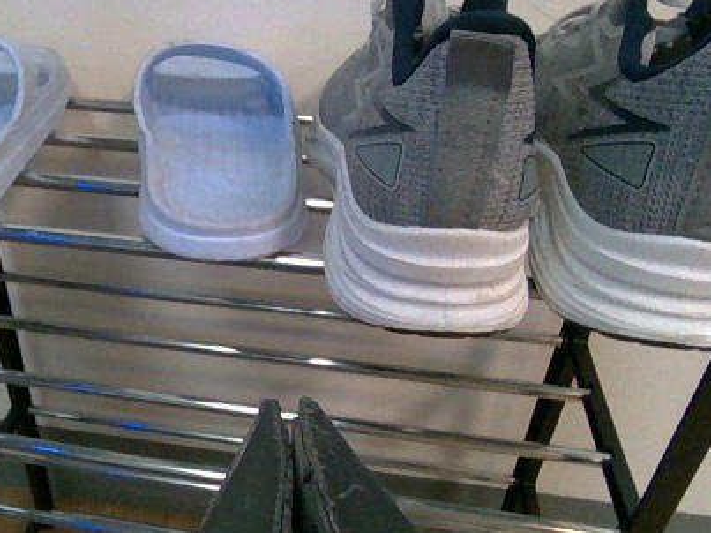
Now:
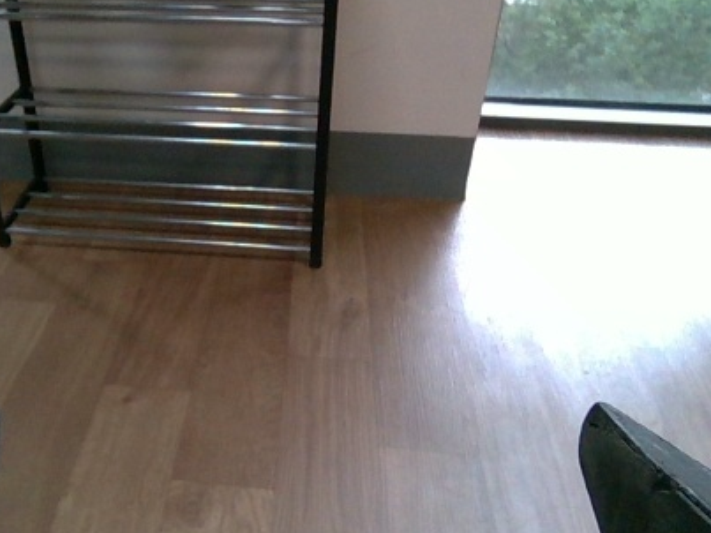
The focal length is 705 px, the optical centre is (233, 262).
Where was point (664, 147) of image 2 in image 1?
hidden
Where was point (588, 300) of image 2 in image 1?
hidden
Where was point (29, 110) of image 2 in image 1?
hidden
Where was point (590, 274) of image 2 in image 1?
hidden
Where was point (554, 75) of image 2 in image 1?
hidden
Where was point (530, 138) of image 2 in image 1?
hidden
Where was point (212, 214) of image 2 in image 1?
hidden
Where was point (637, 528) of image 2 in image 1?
on the gripper
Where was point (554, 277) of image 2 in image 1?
hidden
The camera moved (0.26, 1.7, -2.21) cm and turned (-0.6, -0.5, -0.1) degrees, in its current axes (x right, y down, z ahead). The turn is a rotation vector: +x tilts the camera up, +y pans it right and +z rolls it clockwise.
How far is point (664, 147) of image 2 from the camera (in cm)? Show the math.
In image 1: hidden, so can't triangulate
Depth ≈ 139.3 cm
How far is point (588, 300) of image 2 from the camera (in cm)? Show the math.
In image 1: hidden, so can't triangulate
Depth ≈ 98.4 cm
